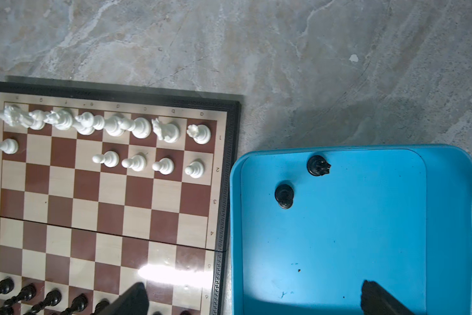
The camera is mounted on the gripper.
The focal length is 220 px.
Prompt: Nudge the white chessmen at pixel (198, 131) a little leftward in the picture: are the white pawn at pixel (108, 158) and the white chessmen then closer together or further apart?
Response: closer together

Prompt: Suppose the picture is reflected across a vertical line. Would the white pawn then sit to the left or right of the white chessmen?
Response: right

